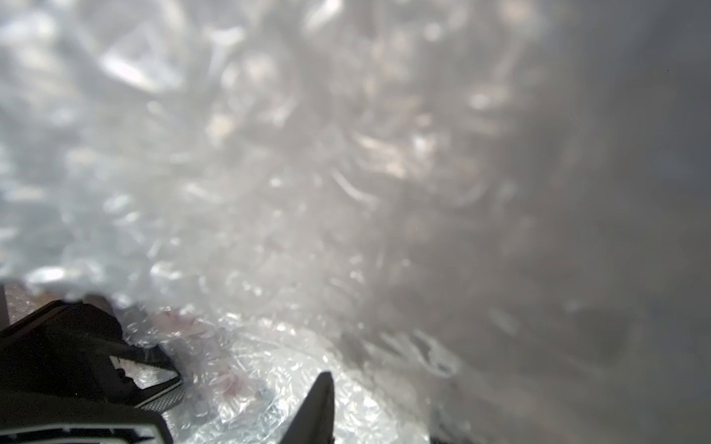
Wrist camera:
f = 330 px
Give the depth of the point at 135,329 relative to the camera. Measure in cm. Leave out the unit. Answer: 17.7
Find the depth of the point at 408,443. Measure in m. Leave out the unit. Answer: 0.134
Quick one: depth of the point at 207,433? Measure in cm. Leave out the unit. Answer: 19.9
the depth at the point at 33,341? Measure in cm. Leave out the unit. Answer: 17.6
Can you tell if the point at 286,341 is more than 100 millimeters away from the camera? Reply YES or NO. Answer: YES.
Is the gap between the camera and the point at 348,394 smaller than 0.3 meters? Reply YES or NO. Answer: YES.
